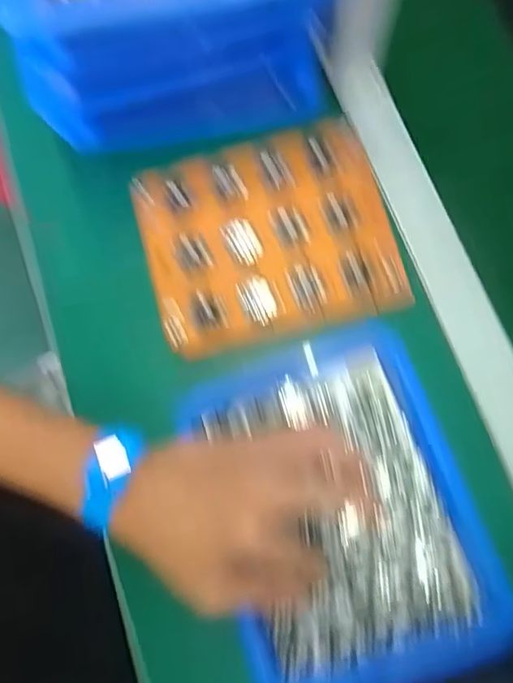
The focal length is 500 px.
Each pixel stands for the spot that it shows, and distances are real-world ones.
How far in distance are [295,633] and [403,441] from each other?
149 mm

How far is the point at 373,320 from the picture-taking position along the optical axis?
375 mm

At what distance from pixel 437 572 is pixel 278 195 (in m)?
0.299

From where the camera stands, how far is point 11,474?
0.343 m

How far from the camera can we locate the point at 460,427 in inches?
14.33

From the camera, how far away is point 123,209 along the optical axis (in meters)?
1.020

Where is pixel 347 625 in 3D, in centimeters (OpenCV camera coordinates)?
(6.1, 19.1, 33.3)

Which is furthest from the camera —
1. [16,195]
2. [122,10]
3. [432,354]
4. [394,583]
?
[16,195]

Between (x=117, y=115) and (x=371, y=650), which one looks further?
(x=117, y=115)

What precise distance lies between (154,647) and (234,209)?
16.48 inches

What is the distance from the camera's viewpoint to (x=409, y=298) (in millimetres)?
372

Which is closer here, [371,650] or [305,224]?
[371,650]

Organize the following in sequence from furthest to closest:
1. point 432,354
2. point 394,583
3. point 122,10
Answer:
1. point 432,354
2. point 394,583
3. point 122,10

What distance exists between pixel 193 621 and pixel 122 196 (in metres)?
0.794

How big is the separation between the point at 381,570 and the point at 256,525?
0.110 m

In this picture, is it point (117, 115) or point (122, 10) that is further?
point (117, 115)

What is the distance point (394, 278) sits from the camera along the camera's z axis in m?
0.374

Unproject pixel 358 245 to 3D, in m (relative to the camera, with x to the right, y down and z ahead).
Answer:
(0.079, -0.074, 0.384)

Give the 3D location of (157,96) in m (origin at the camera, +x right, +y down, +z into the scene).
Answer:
(-0.076, -0.190, 0.383)

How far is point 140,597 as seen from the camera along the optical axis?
500 mm

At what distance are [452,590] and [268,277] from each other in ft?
0.841

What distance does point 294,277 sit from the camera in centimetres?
38.6

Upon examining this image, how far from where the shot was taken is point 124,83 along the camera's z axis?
365mm
